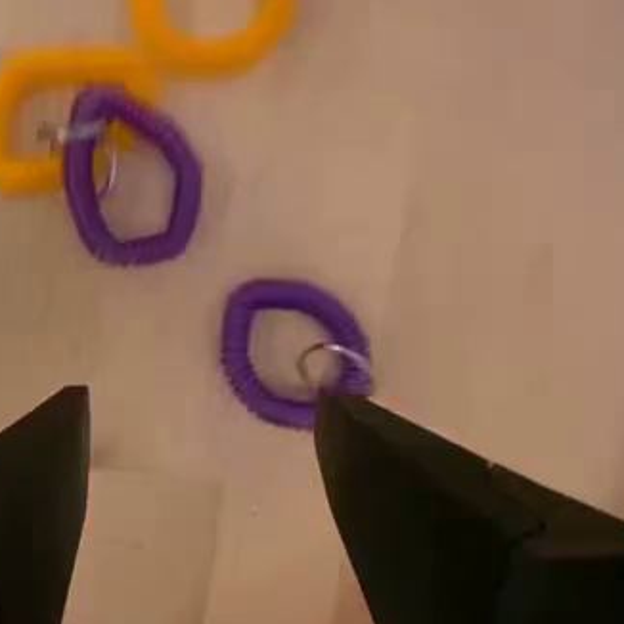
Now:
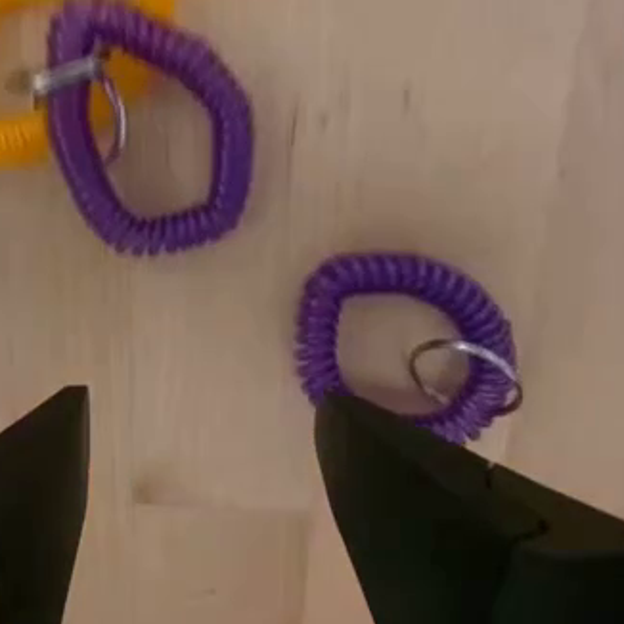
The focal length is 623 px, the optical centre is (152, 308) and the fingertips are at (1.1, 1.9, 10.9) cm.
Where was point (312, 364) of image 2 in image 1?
[233, 361]
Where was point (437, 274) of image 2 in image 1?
[320, 297]
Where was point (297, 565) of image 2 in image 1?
[211, 527]
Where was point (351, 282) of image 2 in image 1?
[261, 299]
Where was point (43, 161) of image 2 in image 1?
[53, 191]
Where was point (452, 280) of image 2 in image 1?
[330, 302]
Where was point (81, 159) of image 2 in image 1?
[82, 193]
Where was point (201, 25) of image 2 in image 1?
[173, 111]
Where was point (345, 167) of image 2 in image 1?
[260, 217]
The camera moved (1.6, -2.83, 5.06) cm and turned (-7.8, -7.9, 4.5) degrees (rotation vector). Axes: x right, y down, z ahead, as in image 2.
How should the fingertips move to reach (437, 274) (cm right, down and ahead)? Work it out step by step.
In image 1: (320, 297)
Lens distortion: small
Without the rotation = (320, 297) rotated by (7.8, 7.9, -4.5) degrees = (414, 191)
Parallax in y = 191 - 274 = -83 px
Pixels from centre = 191 - 308 = -117 px
Depth = (focal length · move down - pixels from centre · move ahead) / parallax = (623 · (-2.83) - (-117) · 5.06) / (-83) = (-1763.09 - (-592.02)) / (-83) = -1171.07 / (-83) = 14.1 cm
Right of the camera = (x - centre x) · depth / focal length = (437 - 152) · 14.1 / 623 = 6.5 cm
Down from the camera = (y - centre y) · depth / focal length = (274 - 308) · 14.1 / 623 = -0.8 cm
Offset = (right, down, depth) - fingertips = (6.5, -0.8, 14.1) - (1.1, 1.9, 10.9) = (5.4, -2.7, 3.2) cm
Would closing now pinch that exact spot? no
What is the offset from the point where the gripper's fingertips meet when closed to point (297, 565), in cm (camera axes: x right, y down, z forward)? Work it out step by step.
In image 1: (211, 527)
Lens distortion: small
Without the rotation = (211, 527) rotated by (7.8, 7.9, -4.5) degrees = (309, 431)
Parallax in y = 431 - 565 = -134 px
Pixels from centre = 431 - 308 = 123 px
Depth = (focal length · move down - pixels from centre · move ahead) / parallax = (623 · (-2.83) - 123 · 5.06) / (-134) = (-1763.09 - 622.38) / (-134) = -2385.47 / (-134) = 17.8 cm
Right of the camera = (x - centre x) · depth / focal length = (297 - 152) · 17.8 / 623 = 4.1 cm
Down from the camera = (y - centre y) · depth / focal length = (565 - 308) · 17.8 / 623 = 7.3 cm
Offset = (right, down, depth) - fingertips = (4.1, 7.3, 17.8) - (1.1, 1.9, 10.9) = (3.0, 5.4, 6.9) cm
Would closing now pinch that exact spot? no
